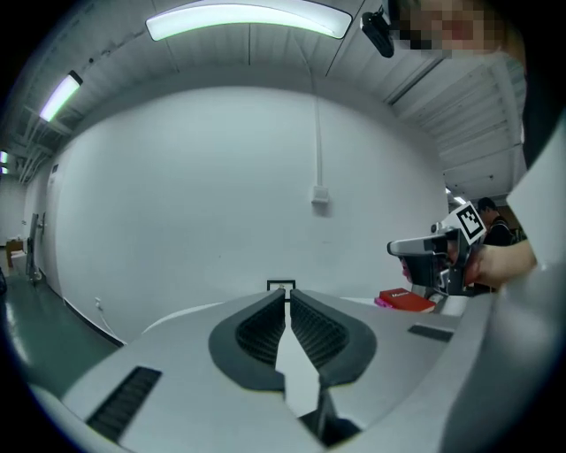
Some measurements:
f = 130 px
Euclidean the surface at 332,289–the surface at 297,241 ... 36.8 centimeters
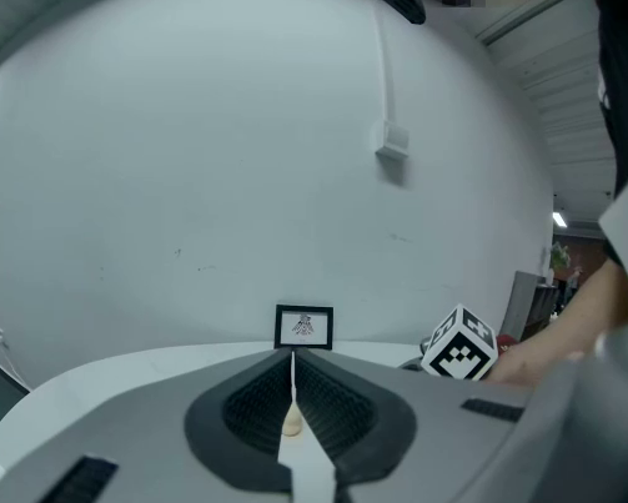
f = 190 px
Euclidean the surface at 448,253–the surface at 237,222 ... 68.7 centimeters
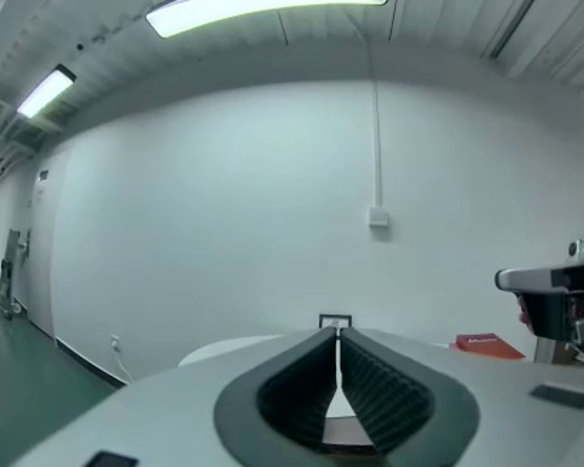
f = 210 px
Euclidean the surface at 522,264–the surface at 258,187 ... 150.5 centimeters
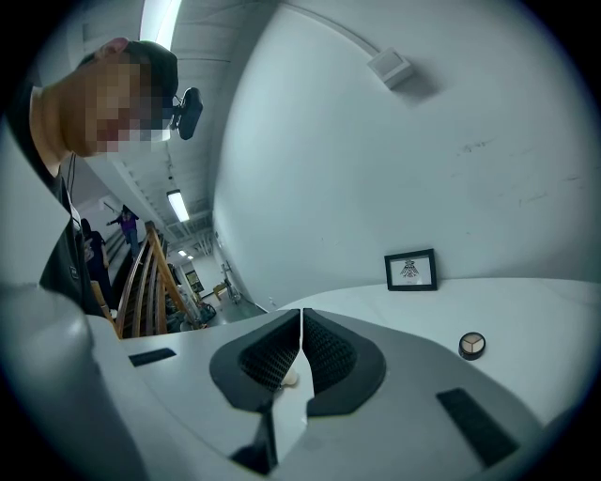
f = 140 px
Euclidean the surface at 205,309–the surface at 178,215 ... 236.4 centimeters
